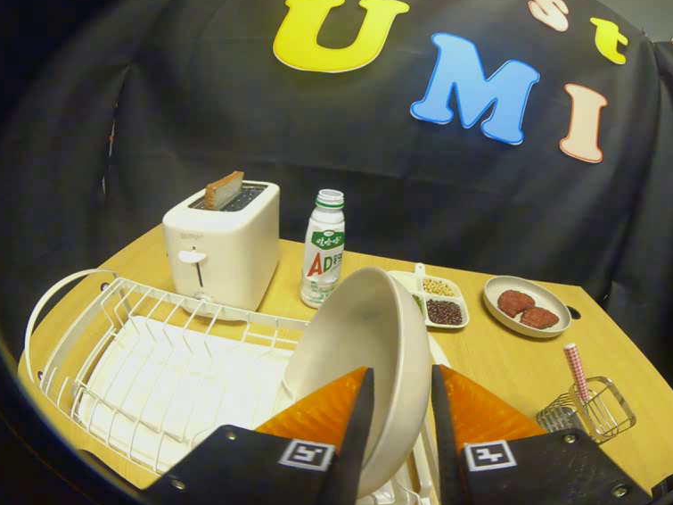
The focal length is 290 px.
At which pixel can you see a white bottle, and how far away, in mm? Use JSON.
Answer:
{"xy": [324, 248], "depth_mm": 391}

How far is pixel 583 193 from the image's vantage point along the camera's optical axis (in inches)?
24.40

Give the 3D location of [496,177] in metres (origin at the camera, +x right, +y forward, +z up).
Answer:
(0.410, 0.657, 0.234)

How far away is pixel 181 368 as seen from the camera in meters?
0.280

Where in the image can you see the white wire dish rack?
(101, 315)

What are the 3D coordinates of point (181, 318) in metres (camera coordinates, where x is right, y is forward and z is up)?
(-0.228, 0.365, -0.103)

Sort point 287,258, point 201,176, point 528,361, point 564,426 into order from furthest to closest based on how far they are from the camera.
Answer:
point 201,176 → point 287,258 → point 528,361 → point 564,426

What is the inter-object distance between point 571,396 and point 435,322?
25.4 cm

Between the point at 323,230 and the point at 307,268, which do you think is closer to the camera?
the point at 323,230

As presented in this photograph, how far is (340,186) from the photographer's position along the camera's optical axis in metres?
0.703

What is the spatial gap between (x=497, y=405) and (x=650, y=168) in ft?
3.687

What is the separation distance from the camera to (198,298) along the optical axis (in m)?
0.348

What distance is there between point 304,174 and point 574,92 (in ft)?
2.706

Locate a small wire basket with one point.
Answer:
(599,413)

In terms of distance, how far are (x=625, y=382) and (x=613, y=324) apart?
24.2 cm

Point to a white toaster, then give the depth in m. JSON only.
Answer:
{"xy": [223, 248], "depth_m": 0.322}

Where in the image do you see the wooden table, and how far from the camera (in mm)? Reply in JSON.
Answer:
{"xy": [511, 360], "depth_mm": 363}

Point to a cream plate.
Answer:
(359,333)

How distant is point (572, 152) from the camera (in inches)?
23.00

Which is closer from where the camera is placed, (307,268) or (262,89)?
(307,268)

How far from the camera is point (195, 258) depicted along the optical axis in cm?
31.3

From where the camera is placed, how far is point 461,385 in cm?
10.2

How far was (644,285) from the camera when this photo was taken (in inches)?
21.20
